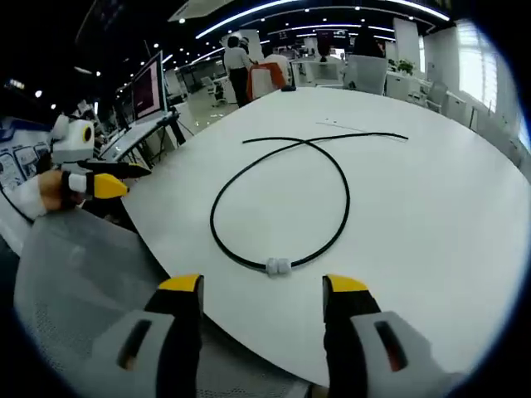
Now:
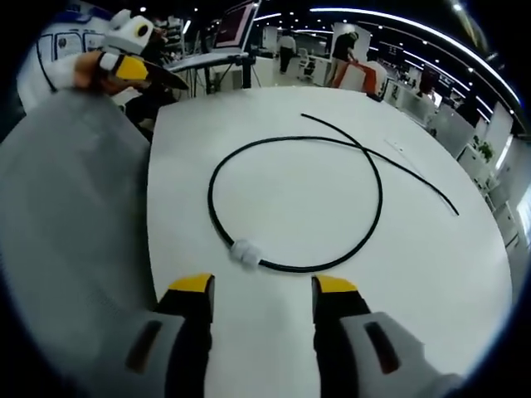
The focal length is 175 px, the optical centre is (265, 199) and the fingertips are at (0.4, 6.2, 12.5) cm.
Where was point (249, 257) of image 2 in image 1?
[282, 267]
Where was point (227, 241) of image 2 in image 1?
[259, 267]
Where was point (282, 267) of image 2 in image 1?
[305, 259]
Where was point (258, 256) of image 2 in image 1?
[288, 262]
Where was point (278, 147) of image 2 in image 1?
[244, 179]
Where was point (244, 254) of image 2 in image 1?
[277, 267]
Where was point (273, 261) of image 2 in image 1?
[298, 259]
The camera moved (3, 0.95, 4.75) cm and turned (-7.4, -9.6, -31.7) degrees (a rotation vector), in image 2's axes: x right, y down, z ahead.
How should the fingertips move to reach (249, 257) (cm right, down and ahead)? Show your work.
Match in image 1: (282, 267)
Lens distortion: small
Corrected for the turn = (282, 267) rotated by (7.4, 9.6, 31.7) degrees = (278, 250)
Shift in x = 278 - 249 = 29 px
Pixels from centre = 278 - 265 = 13 px
Depth = (focal length * move right - pixels from centre * move ahead) / shift = (175 * 3 - 13 * 4.75) / 29 = (525 - 61.75) / 29 = 463.25 / 29 = 16.0 cm
Right of the camera: about -1.5 cm
Down from the camera: about 5.6 cm
Offset = (right, down, depth) - fingertips = (-1.5, 5.6, 16.0) - (0.4, 6.2, 12.5) = (-1.9, -0.6, 3.5) cm
Between the fingers? no
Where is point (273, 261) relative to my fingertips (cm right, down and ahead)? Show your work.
Match in image 1: (298, 259)
Lens distortion: small
Corrected for the turn = (298, 259) rotated by (7.4, 9.6, 31.7) degrees = (295, 253)
Shift in x = 295 - 273 = 22 px
Pixels from centre = 295 - 265 = 30 px
Depth = (focal length * move right - pixels from centre * move ahead) / shift = (175 * 3 - 30 * 4.75) / 22 = (525 - 142.5) / 22 = 382.5 / 22 = 17.4 cm
Right of the camera: about 0.9 cm
Down from the camera: about 6.5 cm
Offset = (right, down, depth) - fingertips = (0.9, 6.5, 17.4) - (0.4, 6.2, 12.5) = (0.5, 0.3, 4.9) cm
Between the fingers? no
